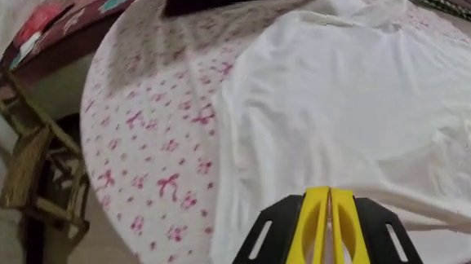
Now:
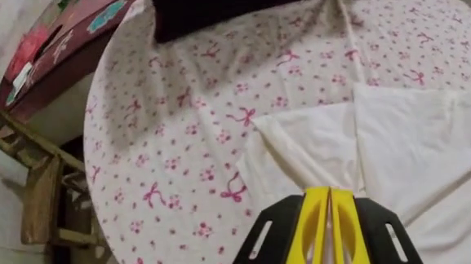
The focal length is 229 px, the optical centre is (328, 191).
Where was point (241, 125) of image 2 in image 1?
[220, 74]
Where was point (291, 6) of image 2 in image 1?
[280, 0]
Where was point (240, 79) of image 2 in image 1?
[227, 44]
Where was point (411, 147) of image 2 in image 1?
[362, 100]
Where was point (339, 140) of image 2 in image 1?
[298, 88]
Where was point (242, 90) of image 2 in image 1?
[227, 51]
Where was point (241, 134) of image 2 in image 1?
[219, 79]
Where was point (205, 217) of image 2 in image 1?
[174, 135]
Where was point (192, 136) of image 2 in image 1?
[179, 79]
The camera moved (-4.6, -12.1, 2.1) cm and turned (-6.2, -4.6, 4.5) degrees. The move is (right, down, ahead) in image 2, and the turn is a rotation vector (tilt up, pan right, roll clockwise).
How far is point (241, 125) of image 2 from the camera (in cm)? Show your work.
Same point in image 1: (220, 74)
Lens distortion: too large to triangulate
Depth ~ 28.8 cm
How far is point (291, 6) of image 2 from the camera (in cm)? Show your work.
Same point in image 1: (280, 0)
Lens distortion: too large to triangulate
Depth ~ 36.6 cm
